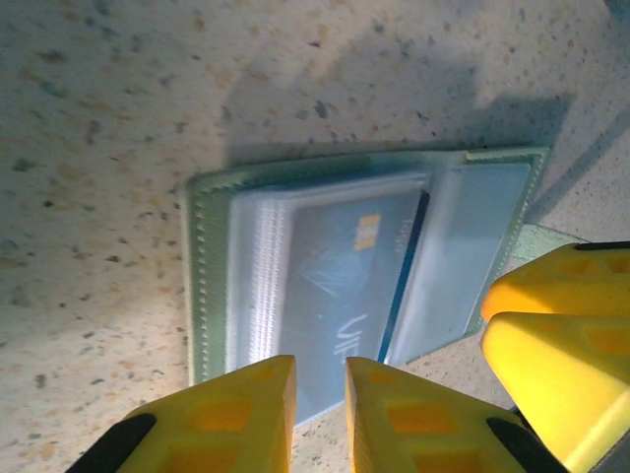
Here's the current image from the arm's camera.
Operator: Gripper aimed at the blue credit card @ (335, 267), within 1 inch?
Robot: yes
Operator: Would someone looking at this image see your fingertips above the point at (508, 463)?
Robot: yes
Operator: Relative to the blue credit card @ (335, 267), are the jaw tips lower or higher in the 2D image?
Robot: lower
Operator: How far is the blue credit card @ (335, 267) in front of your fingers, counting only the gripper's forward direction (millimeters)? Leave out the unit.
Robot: 30
